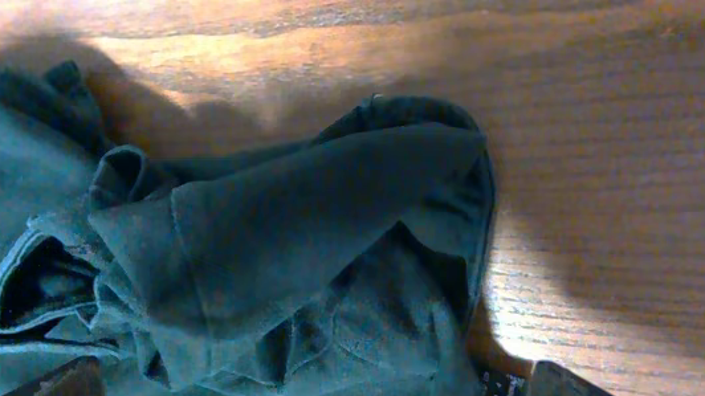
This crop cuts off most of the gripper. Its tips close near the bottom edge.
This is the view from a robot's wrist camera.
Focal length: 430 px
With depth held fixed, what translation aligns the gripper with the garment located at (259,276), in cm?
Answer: Left 1.4 cm and up 1.6 cm.
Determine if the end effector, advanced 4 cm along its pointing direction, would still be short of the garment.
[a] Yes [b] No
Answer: [b] No
